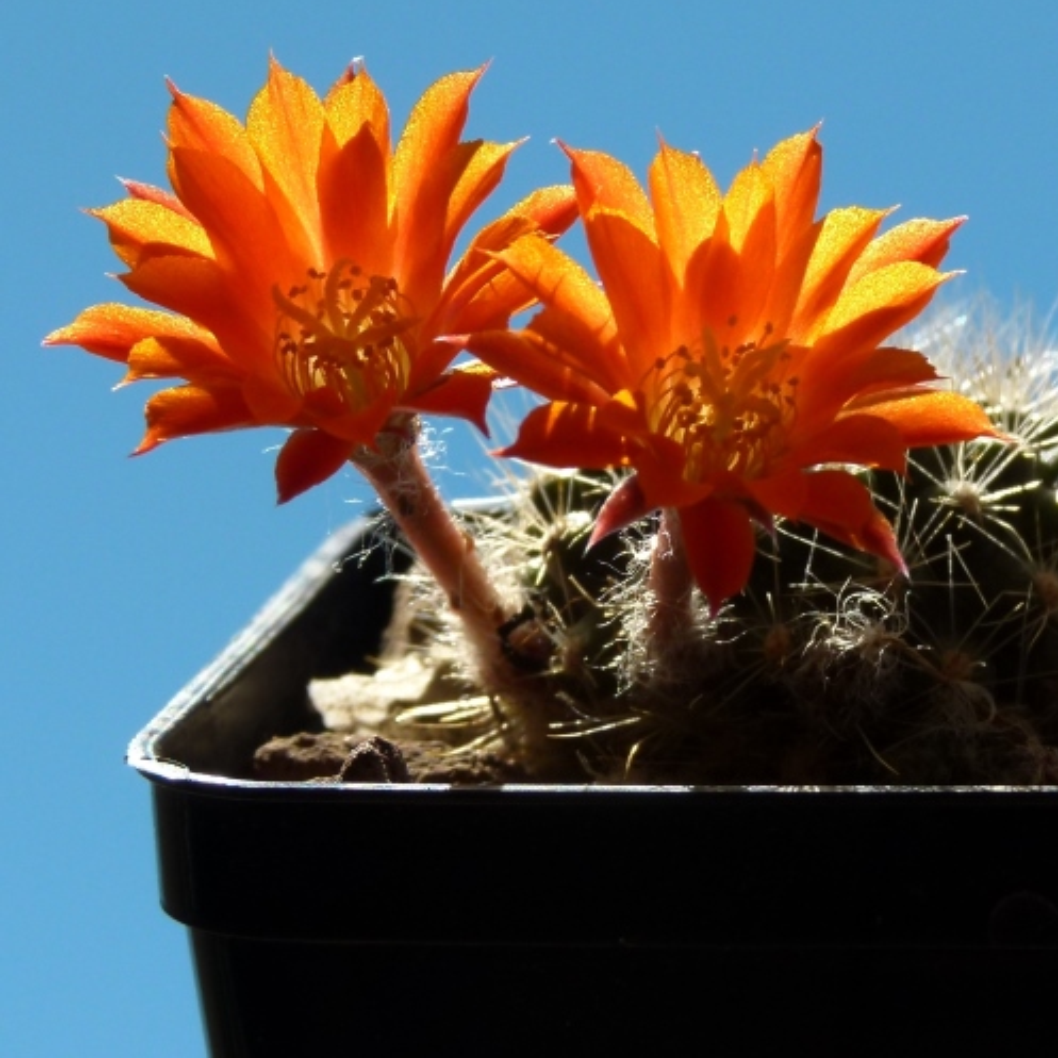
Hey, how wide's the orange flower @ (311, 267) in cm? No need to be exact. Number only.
3
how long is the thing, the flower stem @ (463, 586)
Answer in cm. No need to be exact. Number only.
2
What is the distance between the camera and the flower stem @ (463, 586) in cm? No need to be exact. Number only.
21
